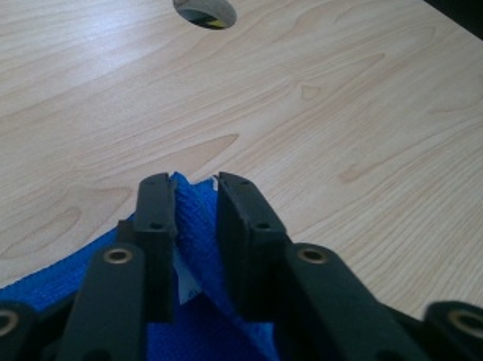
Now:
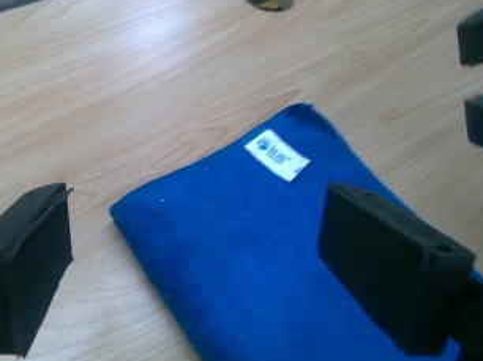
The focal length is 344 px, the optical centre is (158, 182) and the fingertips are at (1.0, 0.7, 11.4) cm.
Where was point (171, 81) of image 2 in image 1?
[59, 112]
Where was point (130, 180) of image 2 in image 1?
out of view
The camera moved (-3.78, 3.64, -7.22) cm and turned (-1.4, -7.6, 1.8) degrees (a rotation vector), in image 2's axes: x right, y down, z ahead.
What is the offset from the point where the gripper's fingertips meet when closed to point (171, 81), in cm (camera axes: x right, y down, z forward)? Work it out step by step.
Match in image 1: (59, 112)
Lens distortion: small
Corrected for the turn = (59, 112) rotated by (1.4, 7.6, -1.8) degrees = (104, 108)
Disparity in x = 104 - 171 = -67 px
Pixels from centre = 104 - 158 = -54 px
Depth = (focal length · move right - pixels from centre · move ahead) / disparity = (344 · (-3.78) - (-54) · (-7.22)) / (-67) = (-1300.32 - 389.88) / (-67) = -1690.2 / (-67) = 25.2 cm
Right of the camera = (x - centre x) · depth / focal length = (171 - 158) · 25.2 / 344 = 1.0 cm
Down from the camera = (y - centre y) · depth / focal length = (81 - 182) · 25.2 / 344 = -7.4 cm
Offset = (right, down, depth) - fingertips = (1.0, -7.4, 25.2) - (1.0, 0.7, 11.4) = (0.0, -8.1, 13.8) cm
Is that point where the fingertips would close? no
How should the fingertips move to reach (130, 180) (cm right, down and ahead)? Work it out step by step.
Match in image 1: out of view, so can't triangulate
Depth by eye ≈ 20.7 cm
Right of the camera = (x - centre x) · depth / focal length = (130 - 158) · 20.7 / 344 = -1.7 cm
Down from the camera = (y - centre y) · depth / focal length = (180 - 182) · 20.7 / 344 = -0.1 cm
Offset = (right, down, depth) - fingertips = (-1.7, -0.1, 20.7) - (1.0, 0.7, 11.4) = (-2.7, -0.8, 9.3) cm
Is that point where the fingertips would close? no
